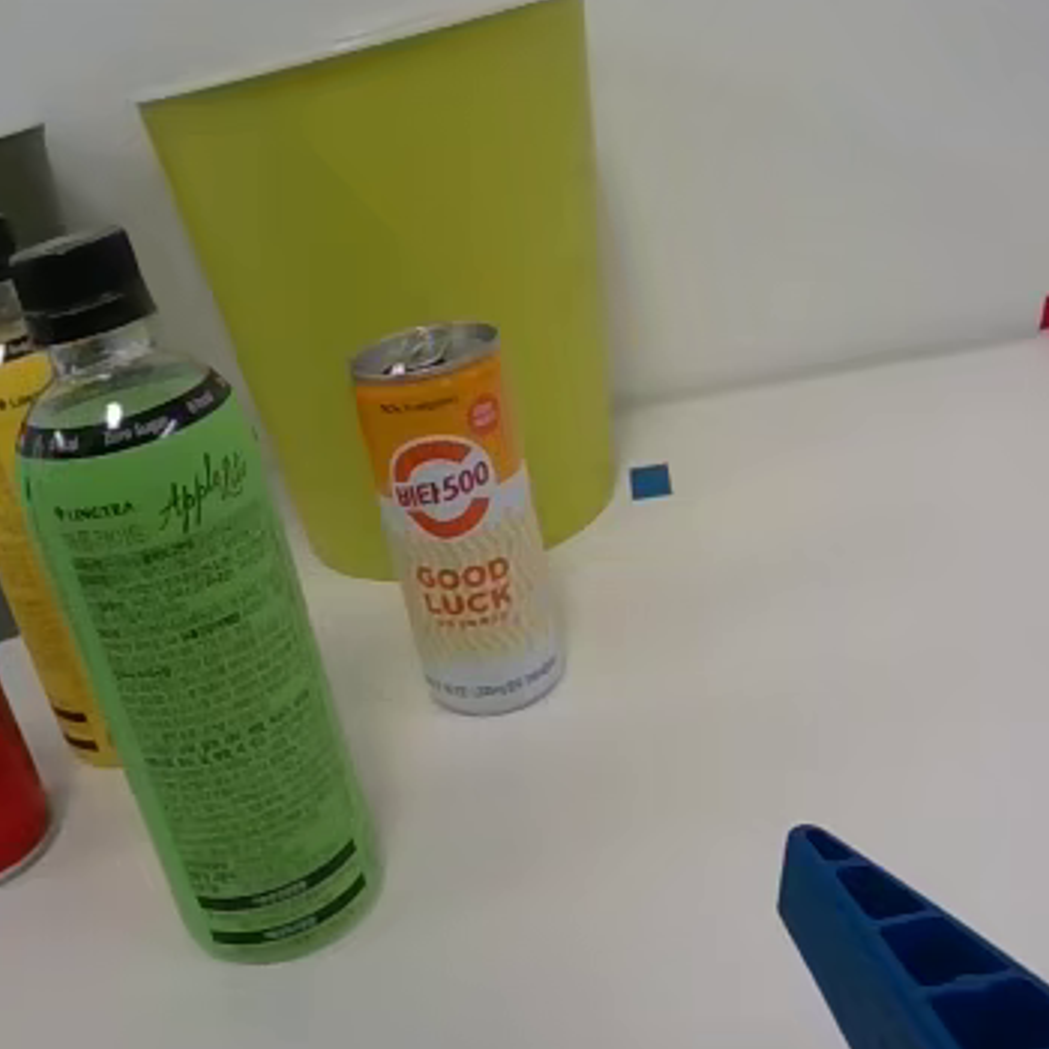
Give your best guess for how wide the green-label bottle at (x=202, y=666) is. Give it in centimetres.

5.9 centimetres wide.

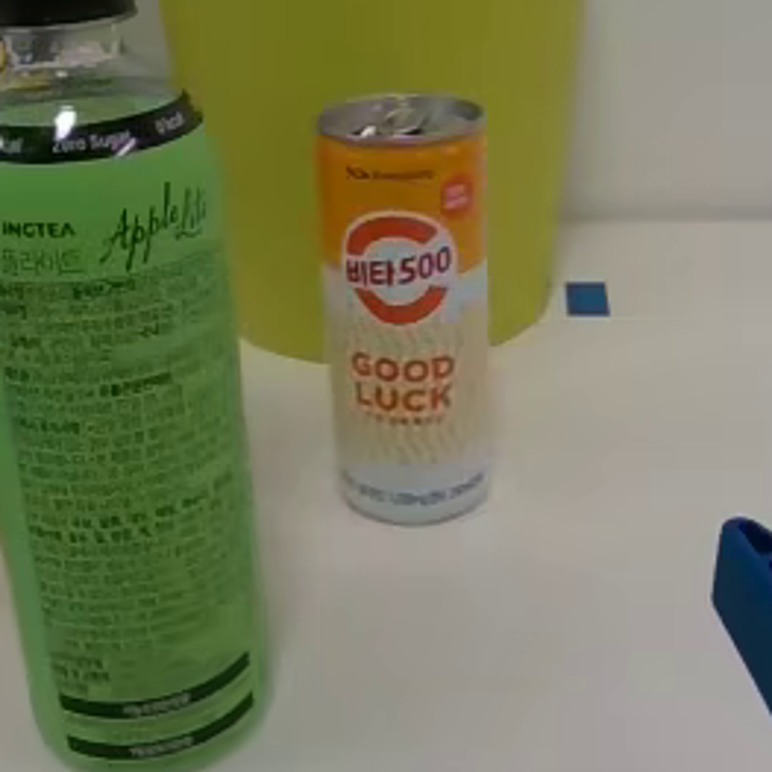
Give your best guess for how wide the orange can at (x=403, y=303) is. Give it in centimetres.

5.2 centimetres wide.

